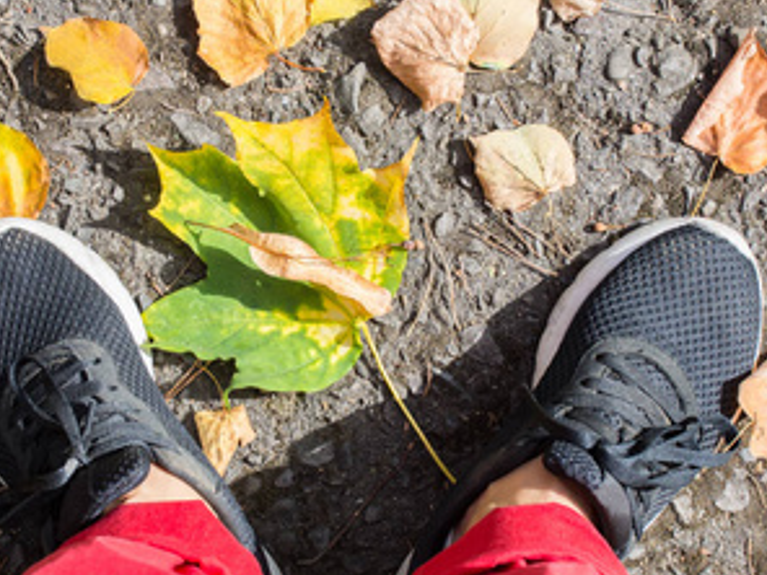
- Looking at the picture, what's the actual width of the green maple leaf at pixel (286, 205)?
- roughly 0.152 m
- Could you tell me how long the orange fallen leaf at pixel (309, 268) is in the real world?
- roughly 0.093 m
